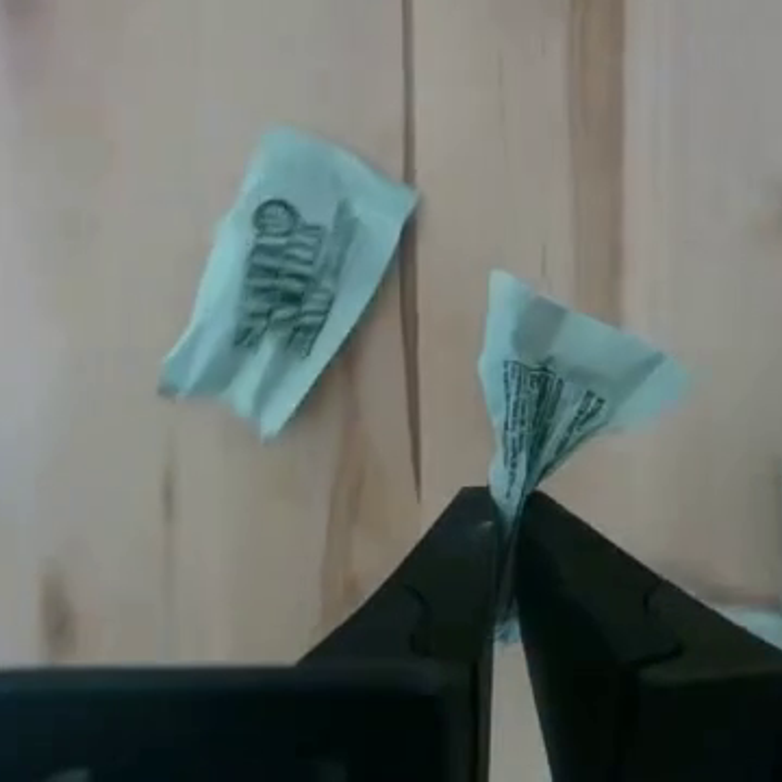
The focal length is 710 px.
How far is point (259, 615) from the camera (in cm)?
15.6
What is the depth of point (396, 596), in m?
0.071
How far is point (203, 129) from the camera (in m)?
0.147
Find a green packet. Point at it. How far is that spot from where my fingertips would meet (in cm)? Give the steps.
Where the fingertips would meet: pixel (506, 521), depth ≈ 11.0 cm
Green packet: pixel (311, 226), depth ≈ 14.4 cm
Ahead = object depth - fingertip depth = 14.4 - 11.0 = 3.4 cm
Right of the fingertips ≈ -3.6 cm
Down from the fingertips ≈ -5.4 cm
Distance = sqrt(ahead^2 + right^2 + down^2) = sqrt(3.4^2 + (-3.6)^2 + (-5.4)^2) = 7.3 cm
